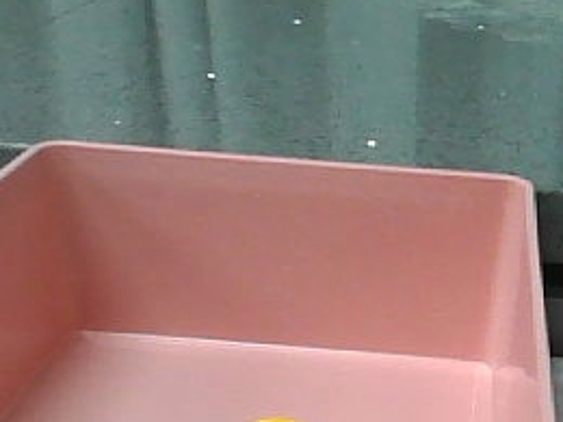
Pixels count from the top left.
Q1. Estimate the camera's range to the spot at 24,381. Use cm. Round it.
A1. 51 cm

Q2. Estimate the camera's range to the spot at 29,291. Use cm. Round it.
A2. 52 cm

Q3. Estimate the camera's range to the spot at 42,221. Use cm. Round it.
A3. 53 cm

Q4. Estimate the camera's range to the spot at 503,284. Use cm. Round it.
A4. 51 cm

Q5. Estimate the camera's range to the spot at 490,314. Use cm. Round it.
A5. 53 cm

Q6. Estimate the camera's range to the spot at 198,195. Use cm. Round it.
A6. 53 cm

